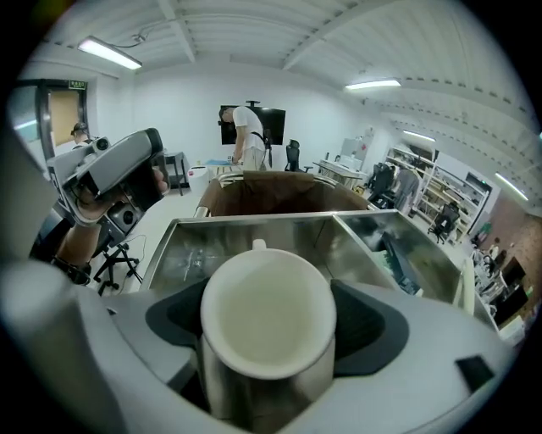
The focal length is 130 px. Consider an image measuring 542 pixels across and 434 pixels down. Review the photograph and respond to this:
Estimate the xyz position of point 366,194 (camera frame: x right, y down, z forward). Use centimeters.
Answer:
(254.8, -57.5, 290.8)

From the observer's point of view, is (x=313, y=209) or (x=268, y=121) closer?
(x=313, y=209)

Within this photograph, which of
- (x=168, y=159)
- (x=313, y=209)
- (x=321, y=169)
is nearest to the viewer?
(x=313, y=209)

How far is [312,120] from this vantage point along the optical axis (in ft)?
7.664

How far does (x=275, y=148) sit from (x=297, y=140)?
542 mm

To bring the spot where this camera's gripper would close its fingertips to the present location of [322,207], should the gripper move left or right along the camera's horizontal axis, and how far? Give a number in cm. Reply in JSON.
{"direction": "right", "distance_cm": 20.9}

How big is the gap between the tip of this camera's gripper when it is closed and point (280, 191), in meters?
0.386

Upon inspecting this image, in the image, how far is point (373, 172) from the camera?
3223 mm

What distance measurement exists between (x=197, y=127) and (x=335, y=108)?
9.876ft

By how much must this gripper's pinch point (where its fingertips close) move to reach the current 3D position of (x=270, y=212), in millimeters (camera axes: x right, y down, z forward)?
(6, -68, 392)

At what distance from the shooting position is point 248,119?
49.99 inches

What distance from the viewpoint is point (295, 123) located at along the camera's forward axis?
91.11 inches

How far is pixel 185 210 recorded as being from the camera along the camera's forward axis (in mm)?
1874

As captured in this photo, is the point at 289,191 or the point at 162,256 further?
the point at 289,191

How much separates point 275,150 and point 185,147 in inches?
73.24

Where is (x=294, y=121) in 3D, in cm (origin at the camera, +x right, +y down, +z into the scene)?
(49.3, -197.6, 228.5)

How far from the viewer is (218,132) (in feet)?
6.867

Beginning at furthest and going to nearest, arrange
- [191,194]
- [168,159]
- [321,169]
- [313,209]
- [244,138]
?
[321,169] → [191,194] → [168,159] → [244,138] → [313,209]

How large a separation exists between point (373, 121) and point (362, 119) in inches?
16.93

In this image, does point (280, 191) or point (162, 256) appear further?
point (280, 191)

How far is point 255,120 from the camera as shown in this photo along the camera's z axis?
1331 mm

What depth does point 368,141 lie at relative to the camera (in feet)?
8.384

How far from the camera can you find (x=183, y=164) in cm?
219.9

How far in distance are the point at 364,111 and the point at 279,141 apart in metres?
2.623

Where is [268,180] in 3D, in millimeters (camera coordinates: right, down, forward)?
(-6, -125, 432)

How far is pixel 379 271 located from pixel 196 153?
2.940m
